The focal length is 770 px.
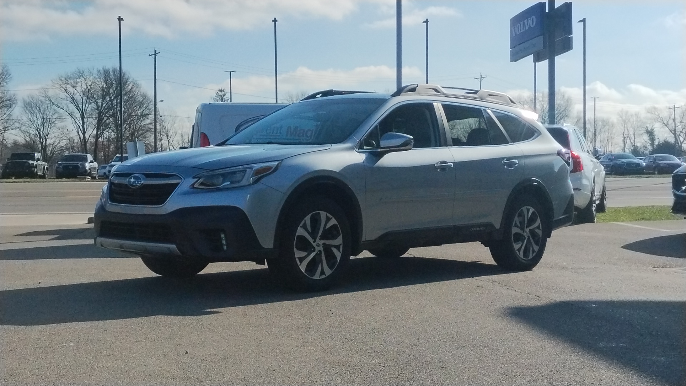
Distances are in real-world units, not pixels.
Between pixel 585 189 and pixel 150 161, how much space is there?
30.5ft

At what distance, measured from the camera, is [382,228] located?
6.92 meters

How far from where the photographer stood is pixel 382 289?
271 inches

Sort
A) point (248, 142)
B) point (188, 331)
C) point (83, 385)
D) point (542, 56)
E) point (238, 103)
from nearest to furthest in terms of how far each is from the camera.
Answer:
point (83, 385), point (188, 331), point (248, 142), point (238, 103), point (542, 56)

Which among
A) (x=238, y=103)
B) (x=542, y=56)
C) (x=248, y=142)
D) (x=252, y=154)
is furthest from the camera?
(x=542, y=56)

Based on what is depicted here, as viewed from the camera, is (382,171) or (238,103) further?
(238,103)

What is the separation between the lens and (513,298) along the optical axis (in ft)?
21.2

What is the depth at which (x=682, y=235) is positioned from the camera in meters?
12.1

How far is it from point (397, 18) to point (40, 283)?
17.1 meters

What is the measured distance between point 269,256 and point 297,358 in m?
1.71

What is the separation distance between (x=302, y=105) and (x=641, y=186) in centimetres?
2818

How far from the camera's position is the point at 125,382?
3998mm

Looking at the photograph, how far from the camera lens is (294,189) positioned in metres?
6.20

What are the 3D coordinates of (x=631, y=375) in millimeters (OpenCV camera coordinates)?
(1601, 1011, 4242)

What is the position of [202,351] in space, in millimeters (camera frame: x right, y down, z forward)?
(-847, 952, 4598)

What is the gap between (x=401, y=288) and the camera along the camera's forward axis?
22.7 feet

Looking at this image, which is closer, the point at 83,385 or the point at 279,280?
the point at 83,385

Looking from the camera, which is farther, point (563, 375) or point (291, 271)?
point (291, 271)

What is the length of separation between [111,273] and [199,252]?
237 cm

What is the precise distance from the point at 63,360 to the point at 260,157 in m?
2.39

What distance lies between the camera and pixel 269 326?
5270 mm

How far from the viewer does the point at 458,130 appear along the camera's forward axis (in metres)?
7.80

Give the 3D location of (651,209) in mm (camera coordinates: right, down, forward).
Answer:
(7109, 375, 17641)
